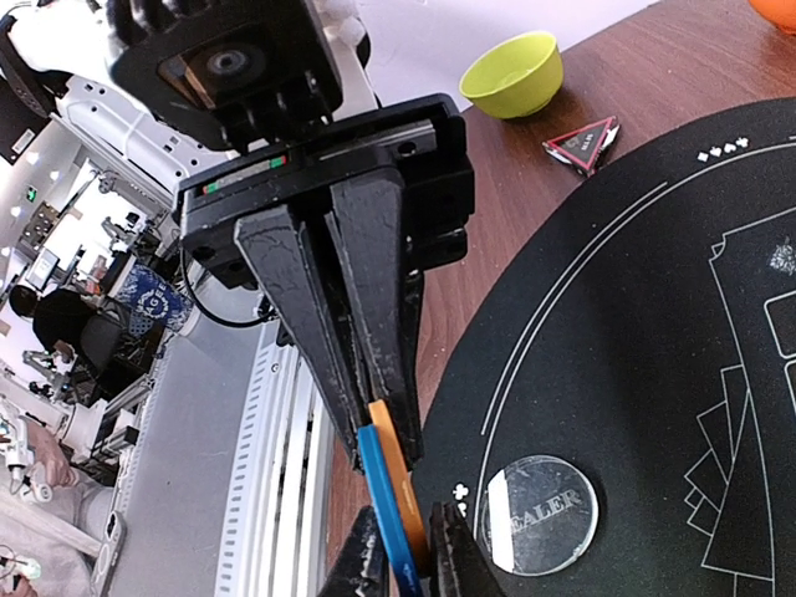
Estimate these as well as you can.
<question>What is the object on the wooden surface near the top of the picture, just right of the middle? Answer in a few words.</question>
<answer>a yellow-green bowl</answer>
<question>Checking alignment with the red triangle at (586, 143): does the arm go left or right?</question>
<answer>right</answer>
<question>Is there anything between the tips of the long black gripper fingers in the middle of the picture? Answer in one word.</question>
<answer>Yes</answer>
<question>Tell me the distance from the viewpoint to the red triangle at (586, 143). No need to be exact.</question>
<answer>~297mm</answer>
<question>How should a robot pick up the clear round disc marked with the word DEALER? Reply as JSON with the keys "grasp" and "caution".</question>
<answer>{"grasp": "Grip it by opposite edges of its rim", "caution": "Use gentle force and avoid scratching its clear face"}</answer>
